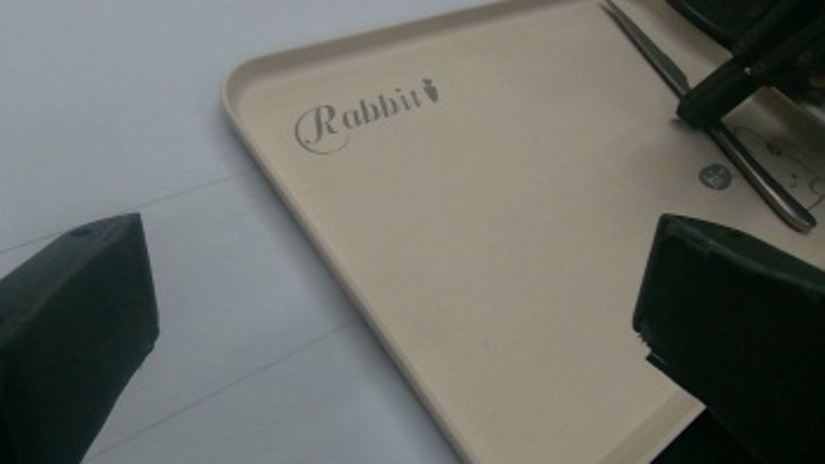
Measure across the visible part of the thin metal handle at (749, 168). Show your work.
Physical size ~ 8.8 cm
Opposite edges: (709, 126), (810, 231)
Size in pixels = sqrt((810 - 709)**2 + (231 - 126)**2) = 146 px
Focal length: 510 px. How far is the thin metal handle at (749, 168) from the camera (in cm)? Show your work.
Distance from the camera = focal length * physical size / size in pixels = 510 * 8.8 / 146 = 30.7 cm
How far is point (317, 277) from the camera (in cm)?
22.0
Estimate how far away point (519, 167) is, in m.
0.282
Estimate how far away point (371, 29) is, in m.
0.302
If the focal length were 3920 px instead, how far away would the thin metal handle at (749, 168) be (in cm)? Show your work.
Distance from the camera = focal length * physical size / size in pixels = 3920 * 8.8 / 146 = 236.3 cm
